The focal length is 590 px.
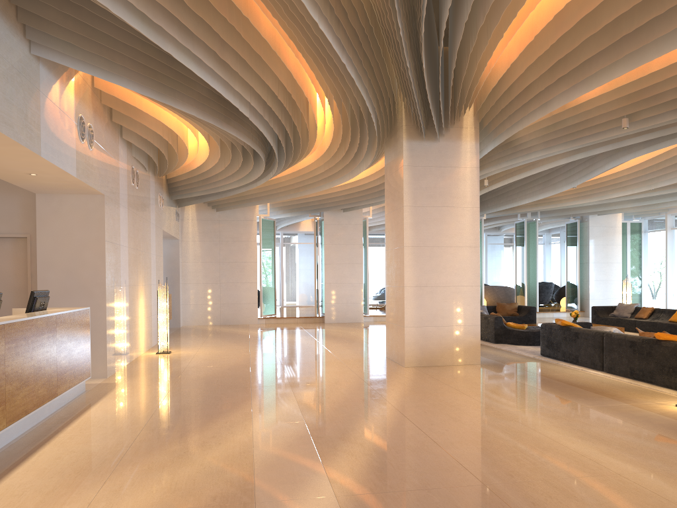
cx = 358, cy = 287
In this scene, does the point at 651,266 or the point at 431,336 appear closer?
the point at 431,336

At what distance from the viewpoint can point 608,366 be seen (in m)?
8.25

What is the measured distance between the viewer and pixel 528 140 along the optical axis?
10.3 m

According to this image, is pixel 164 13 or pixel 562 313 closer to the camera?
pixel 164 13

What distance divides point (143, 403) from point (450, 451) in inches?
146

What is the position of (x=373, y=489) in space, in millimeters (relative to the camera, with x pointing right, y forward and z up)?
(94, 3831, -1314)

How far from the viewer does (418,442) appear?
16.2 feet

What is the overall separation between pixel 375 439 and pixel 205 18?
409cm

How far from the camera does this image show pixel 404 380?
7.92 m

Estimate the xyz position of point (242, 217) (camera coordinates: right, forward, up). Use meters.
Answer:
(-3.62, 18.30, 2.18)

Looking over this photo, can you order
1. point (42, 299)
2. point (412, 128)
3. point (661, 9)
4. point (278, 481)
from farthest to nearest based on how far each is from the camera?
point (412, 128)
point (42, 299)
point (661, 9)
point (278, 481)

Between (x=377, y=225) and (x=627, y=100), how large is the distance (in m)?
17.1

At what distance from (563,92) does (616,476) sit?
4.95 m

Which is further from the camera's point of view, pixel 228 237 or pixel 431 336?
pixel 228 237

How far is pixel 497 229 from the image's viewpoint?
27.2m

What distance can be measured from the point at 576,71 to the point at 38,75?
569 cm

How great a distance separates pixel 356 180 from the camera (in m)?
15.5

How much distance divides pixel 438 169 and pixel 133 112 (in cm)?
473

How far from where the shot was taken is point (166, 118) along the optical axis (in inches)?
377

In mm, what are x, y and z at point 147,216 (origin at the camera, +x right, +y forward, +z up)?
(-4277, 11882, 1443)

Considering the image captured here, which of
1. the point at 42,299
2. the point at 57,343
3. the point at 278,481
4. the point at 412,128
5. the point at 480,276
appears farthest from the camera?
the point at 480,276

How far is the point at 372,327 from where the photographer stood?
16911mm

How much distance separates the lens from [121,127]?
9.45 m
